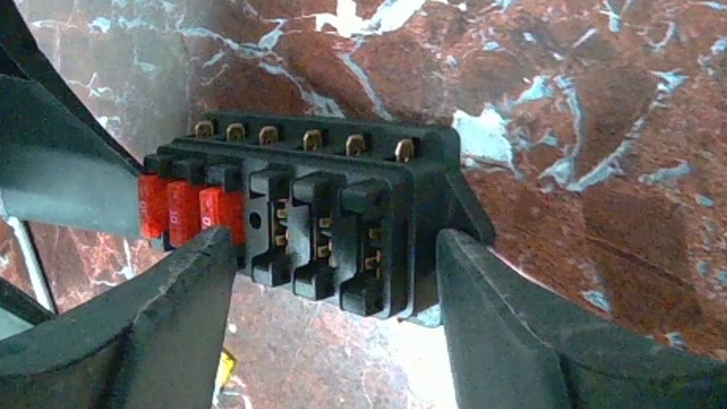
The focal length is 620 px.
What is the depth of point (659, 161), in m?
0.126
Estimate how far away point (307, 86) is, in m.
0.185
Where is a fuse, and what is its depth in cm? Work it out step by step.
Position in the image: (223, 206)
Edges: (201, 216), (242, 216)
Size in pixels = 242 − 201 = 41 px
Actual size ≈ 1.1 cm
Depth = focal length × actual size / size in pixels = 620 × 1.1 / 41 = 16.6 cm
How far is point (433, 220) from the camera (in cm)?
14.7
